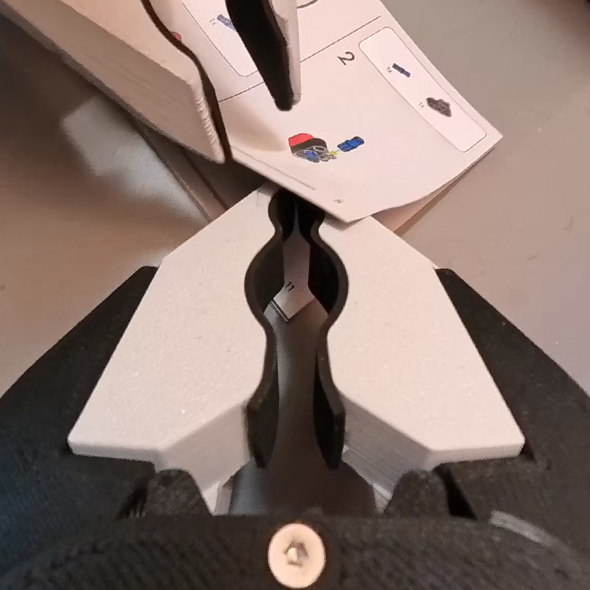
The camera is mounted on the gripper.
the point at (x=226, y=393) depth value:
7.4 centimetres
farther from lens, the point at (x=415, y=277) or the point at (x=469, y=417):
The point at (x=415, y=277)
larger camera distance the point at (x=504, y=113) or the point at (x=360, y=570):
The point at (x=504, y=113)
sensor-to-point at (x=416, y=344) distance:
8.1 centimetres
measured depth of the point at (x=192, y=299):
8.8 centimetres
